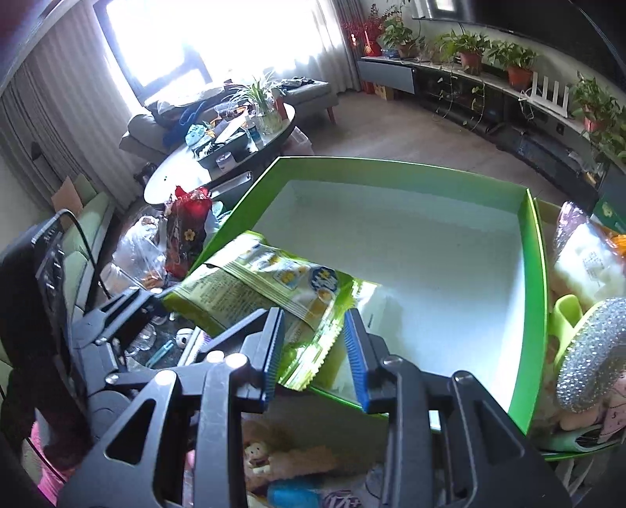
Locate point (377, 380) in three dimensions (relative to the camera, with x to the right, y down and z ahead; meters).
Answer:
(0.021, 0.042, 0.071)

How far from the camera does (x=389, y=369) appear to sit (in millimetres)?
71

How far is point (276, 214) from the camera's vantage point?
0.27 m

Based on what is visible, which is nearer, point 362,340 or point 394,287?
point 362,340

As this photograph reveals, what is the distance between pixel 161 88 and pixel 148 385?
2443 millimetres

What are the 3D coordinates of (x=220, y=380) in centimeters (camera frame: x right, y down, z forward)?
(-2.9, 3.9, 6.3)

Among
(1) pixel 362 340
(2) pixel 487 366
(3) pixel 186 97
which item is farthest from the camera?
(3) pixel 186 97

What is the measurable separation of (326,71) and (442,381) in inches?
99.15

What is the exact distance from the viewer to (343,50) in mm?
1659

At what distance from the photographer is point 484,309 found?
0.548 feet

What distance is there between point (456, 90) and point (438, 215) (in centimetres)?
145.7

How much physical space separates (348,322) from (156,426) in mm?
89

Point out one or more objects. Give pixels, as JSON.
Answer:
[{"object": "big green box", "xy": [536, 273]}, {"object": "white packet", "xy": [587, 258]}]

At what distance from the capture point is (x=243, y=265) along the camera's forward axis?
158mm

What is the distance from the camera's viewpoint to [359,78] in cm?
185.0

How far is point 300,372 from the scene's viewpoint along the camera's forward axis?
0.12 meters

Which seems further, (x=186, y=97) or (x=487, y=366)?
(x=186, y=97)

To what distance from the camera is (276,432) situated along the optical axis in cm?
14.5
